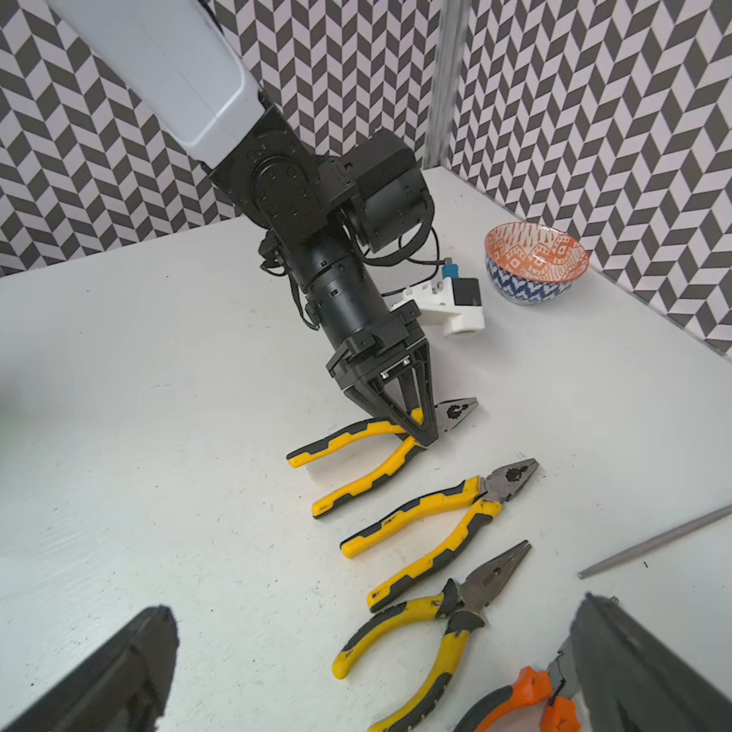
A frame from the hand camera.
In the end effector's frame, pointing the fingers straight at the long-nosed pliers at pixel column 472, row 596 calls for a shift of 8.2 cm right and 15.9 cm down.
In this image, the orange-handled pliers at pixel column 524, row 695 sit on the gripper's right.
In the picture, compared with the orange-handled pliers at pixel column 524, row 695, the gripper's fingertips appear higher.
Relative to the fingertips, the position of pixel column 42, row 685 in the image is lower.
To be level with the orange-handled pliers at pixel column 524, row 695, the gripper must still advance 7.8 cm.
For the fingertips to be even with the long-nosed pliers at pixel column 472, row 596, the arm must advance 12.9 cm.
